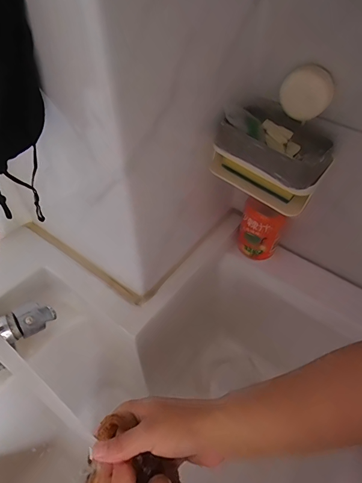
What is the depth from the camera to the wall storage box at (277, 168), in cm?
39.8
